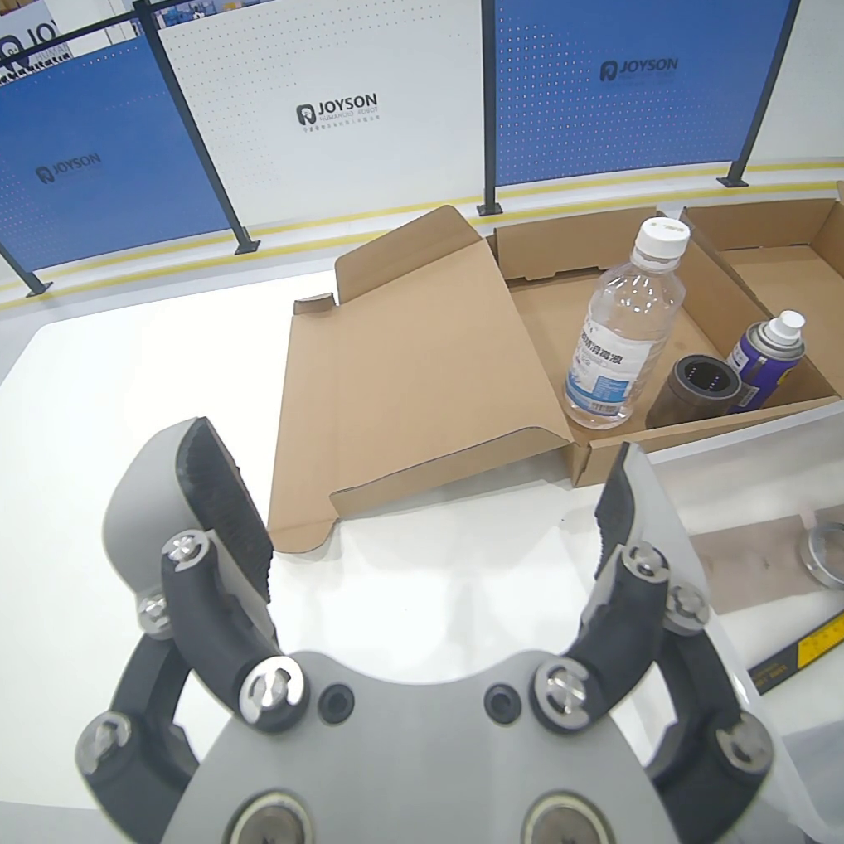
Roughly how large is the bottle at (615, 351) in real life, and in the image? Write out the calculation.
Actual size ~ 18.1 cm
Edges: (586, 426), (669, 218)
Size in the image = sqrt((669 - 586)**2 + (426 - 218)**2) = 224 px
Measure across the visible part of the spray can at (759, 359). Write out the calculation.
Actual size ~ 4.4 cm
Edges: (739, 342), (784, 379)
Size in the image = sqrt((784 - 739)**2 + (379 - 342)**2) = 58 px
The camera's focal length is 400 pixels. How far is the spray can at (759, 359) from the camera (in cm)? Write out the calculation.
Depth = focal length * actual size / size in the image = 400 * 4.4 / 58 = 30.3 cm
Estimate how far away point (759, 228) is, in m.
0.488
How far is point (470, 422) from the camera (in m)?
0.339
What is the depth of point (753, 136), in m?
2.006
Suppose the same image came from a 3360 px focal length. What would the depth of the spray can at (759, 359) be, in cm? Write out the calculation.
Depth = focal length * actual size / size in the image = 3360 * 4.4 / 58 = 254.9 cm
